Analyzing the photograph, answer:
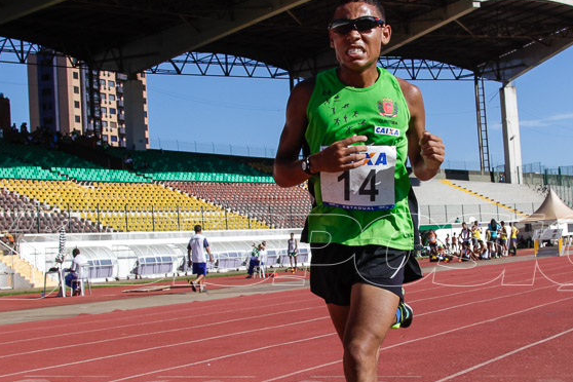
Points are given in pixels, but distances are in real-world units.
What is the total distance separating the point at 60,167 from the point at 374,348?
132 feet

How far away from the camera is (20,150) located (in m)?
43.1

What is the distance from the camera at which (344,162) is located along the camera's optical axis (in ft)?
11.1

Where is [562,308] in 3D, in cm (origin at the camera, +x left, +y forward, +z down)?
(-445, 1354, 190)

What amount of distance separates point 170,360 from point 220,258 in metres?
25.8

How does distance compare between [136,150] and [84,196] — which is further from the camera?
[136,150]

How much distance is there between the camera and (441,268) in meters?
33.2

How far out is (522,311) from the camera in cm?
1344

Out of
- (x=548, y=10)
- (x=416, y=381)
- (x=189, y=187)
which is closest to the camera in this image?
(x=416, y=381)

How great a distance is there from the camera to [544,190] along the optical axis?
6549 cm

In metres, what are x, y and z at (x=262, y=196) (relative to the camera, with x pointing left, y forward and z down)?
(1.26, 46.11, 0.30)

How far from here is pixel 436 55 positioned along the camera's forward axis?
2362 inches

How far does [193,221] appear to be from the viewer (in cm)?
3821

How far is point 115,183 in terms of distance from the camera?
136 feet

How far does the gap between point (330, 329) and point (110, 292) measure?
50.0 ft

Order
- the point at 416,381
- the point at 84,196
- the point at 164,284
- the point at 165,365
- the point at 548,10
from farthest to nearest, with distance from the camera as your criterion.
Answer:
the point at 548,10
the point at 84,196
the point at 164,284
the point at 165,365
the point at 416,381

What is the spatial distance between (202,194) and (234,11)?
958cm

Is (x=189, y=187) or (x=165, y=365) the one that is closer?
(x=165, y=365)

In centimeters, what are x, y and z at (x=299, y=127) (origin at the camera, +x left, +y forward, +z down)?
(-6, 379, -28)

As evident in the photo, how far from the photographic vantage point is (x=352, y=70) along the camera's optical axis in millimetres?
3652

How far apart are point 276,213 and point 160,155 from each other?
10.4 m

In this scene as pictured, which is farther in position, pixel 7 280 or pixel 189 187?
pixel 189 187

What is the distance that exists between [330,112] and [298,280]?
2508 cm
